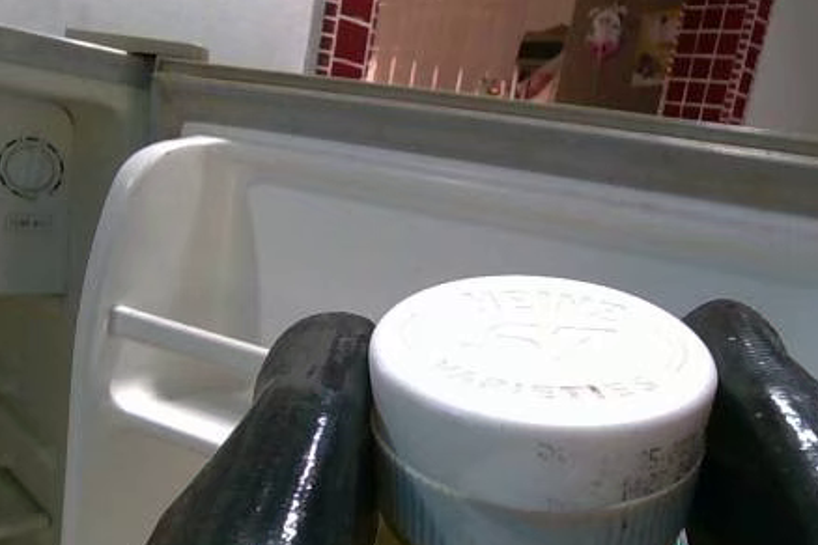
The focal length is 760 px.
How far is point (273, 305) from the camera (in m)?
0.38
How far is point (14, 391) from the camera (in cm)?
54.3
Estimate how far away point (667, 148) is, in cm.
29.5
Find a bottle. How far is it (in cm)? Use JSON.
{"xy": [542, 404], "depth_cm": 7.0}
